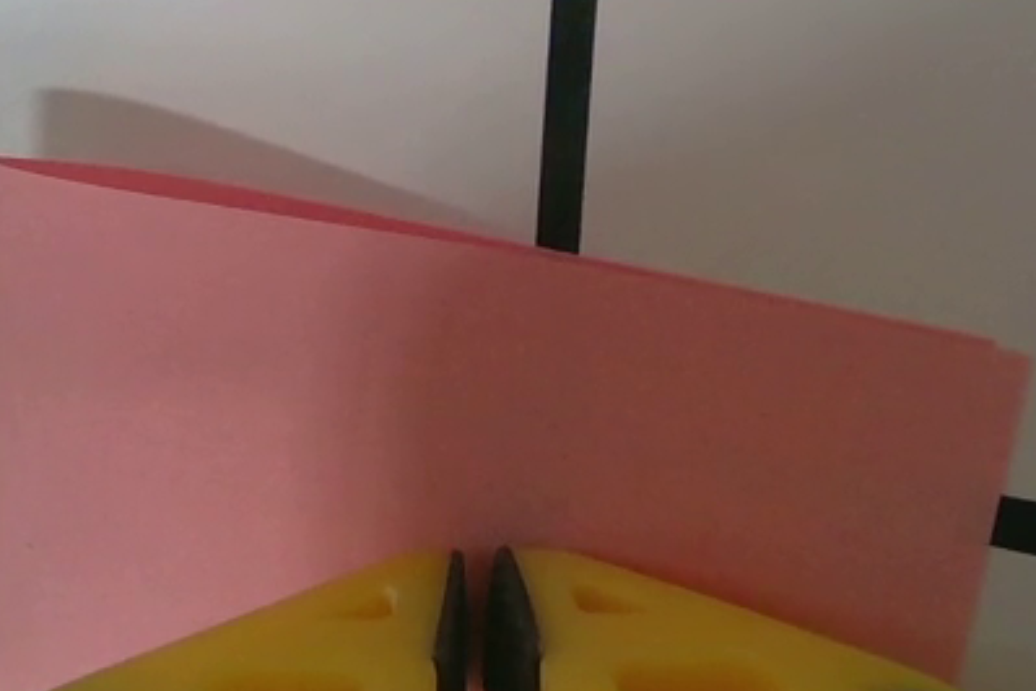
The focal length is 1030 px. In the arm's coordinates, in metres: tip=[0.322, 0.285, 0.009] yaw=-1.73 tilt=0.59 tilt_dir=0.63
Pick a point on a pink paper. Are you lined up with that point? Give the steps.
Pink paper: at (255, 393)
Spot straight below the gripper: (489, 600)
Error right in the picture ~ -0.019 m
Error up in the picture ~ 0.019 m
Picture right, in the arm's axes = (cos(yaw), sin(yaw)) = (cos(-1.73), sin(-1.73)) = (-0.159, -0.987)
Picture up, in the arm's axes = (-sin(yaw), cos(yaw)) = (0.987, -0.159)
Move = error right * picture right + error up * picture up = -0.019 * (-0.159, -0.987) + 0.019 * (0.987, -0.159) = (0.022, 0.016) m
Goal = tip + move = (0.322, 0.285) + (0.022, 0.016) = (0.344, 0.301) m
Distance to move = sqrt(0.022**2 + 0.016**2) = 0.027 m
Lined up (within 0.02 m)? 0.027 >= 0.02, so no
